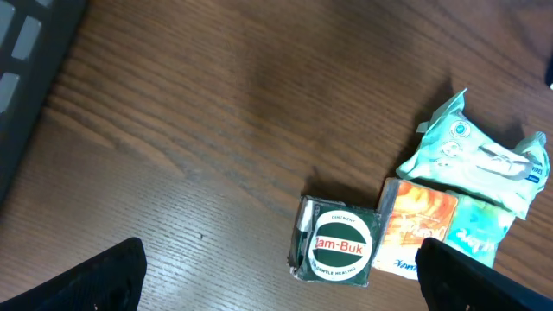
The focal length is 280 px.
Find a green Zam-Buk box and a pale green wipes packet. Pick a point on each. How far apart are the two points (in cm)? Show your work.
Green Zam-Buk box: at (337, 237), depth ≈ 21.4 cm
Pale green wipes packet: at (460, 160), depth ≈ 21.2 cm
Gap in the image plane ≈ 11.0 cm
Depth gap = 21.4 − 21.2 = 0.2 cm
Distance = √(gap in the image plane² + depth gap²) = √(11.0² + 0.2²) = 11.0 cm
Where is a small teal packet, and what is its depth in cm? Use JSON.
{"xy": [482, 220], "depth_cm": 21.9}
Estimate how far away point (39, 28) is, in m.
0.190
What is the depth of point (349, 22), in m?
0.238
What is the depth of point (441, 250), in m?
0.082
